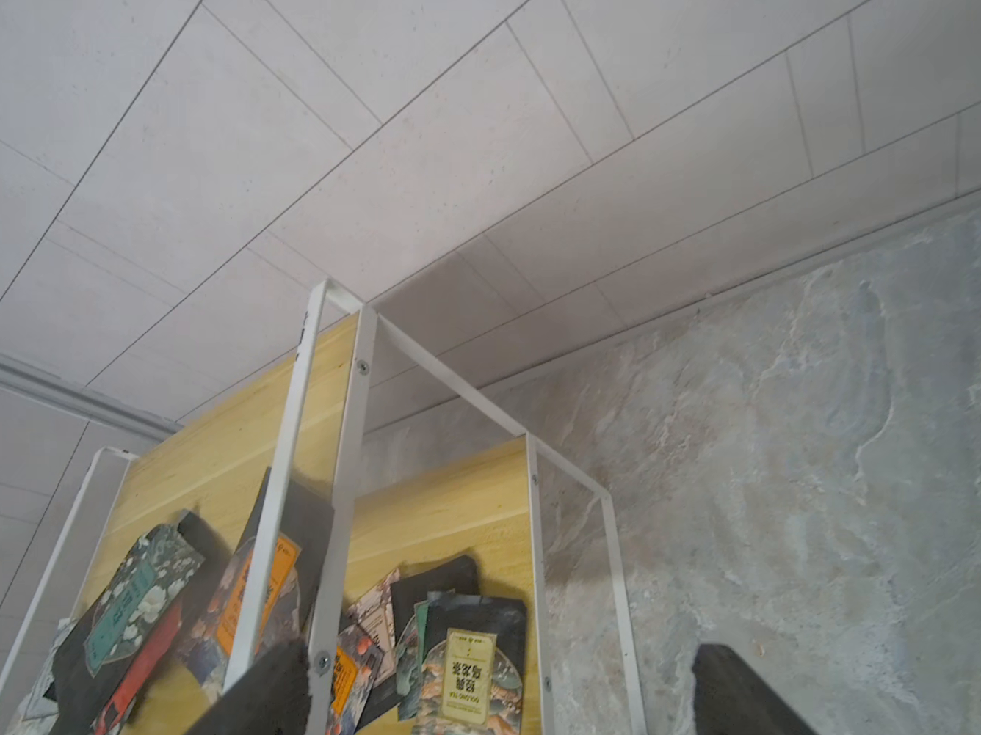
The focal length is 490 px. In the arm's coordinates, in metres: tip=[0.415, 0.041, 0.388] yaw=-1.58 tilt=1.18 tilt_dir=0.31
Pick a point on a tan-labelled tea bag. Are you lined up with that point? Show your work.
Tan-labelled tea bag: pixel (468, 677)
Where the gripper would land, going straight down: (832, 732)
Error right in the picture ≈ -0.178 m
Error up in the picture ≈ 0.025 m
Picture right, in the arm's axes = (cos(yaw), sin(yaw)) = (cos(-1.58), sin(-1.58)) = (-0.009, -1.000)
Picture up, in the arm's axes = (-sin(yaw), cos(yaw)) = (1.000, -0.009)
Move = error right · picture right + error up · picture up = -0.178 · (-0.009, -1.000) + 0.025 · (1.000, -0.009) = (0.027, 0.178) m
New position = tip + move = (0.415, 0.041) + (0.027, 0.178) = (0.442, 0.219) m
Length of the move = √(0.027² + 0.178²) = 0.180 m
Lined up (within 0.02 m)? 0.180 ≥ 0.02, so no
